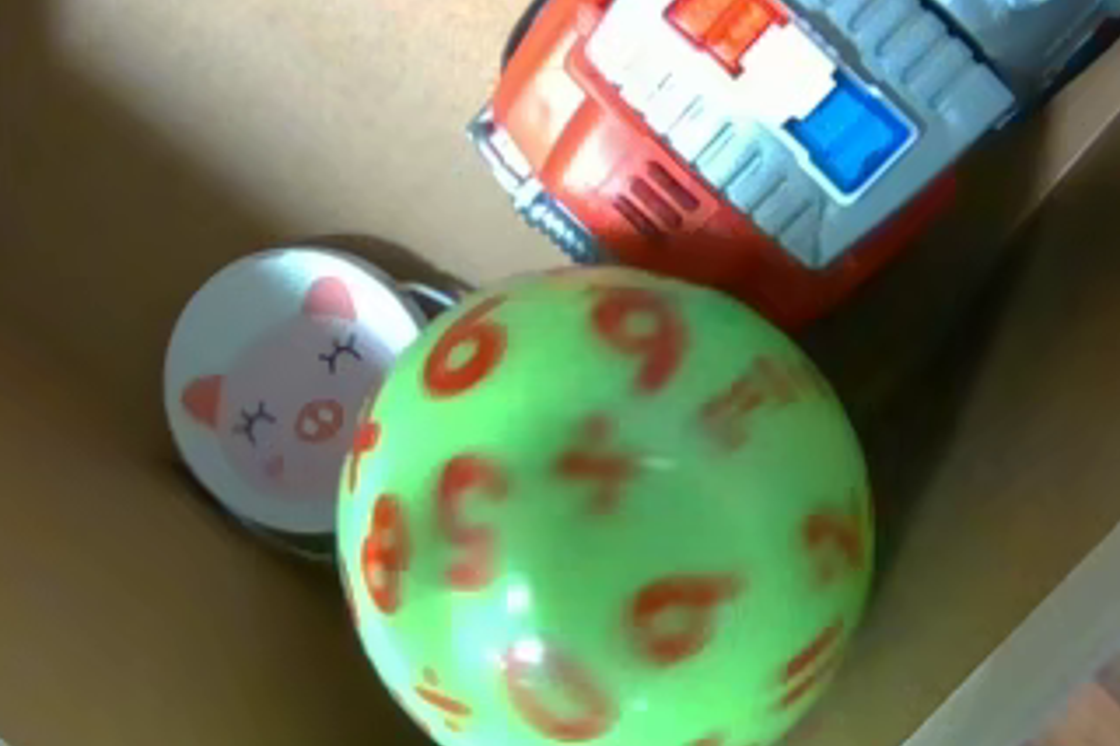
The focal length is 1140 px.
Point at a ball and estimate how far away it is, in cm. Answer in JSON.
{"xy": [603, 506], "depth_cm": 11.7}
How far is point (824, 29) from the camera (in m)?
0.114
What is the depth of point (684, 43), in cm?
11.7
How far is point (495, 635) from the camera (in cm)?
12.0
